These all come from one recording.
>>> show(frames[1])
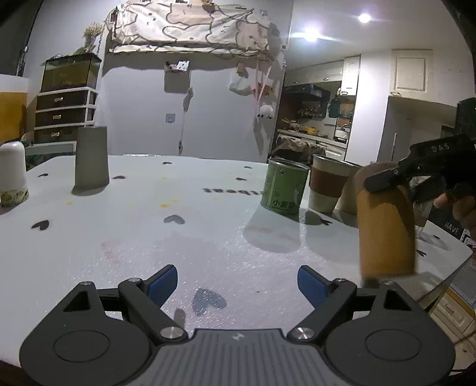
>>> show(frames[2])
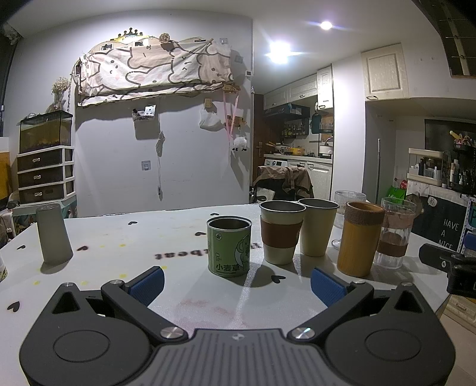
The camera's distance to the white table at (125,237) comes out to 48 cm.
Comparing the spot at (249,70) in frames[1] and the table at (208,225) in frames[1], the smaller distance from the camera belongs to the table at (208,225) in frames[1].
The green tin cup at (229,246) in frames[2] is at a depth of 33 cm.
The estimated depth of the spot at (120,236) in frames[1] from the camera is 22 cm.
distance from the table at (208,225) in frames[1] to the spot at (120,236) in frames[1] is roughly 11 cm
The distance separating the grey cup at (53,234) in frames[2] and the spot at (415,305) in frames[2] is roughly 50 cm.
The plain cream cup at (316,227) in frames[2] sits 38 cm from the camera.
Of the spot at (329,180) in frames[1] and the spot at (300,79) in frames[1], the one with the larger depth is the spot at (300,79) in frames[1].
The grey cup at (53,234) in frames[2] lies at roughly 32 cm from the camera.
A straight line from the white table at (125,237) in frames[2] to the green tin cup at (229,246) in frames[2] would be 30 cm long.
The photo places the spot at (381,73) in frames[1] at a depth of 137 cm.
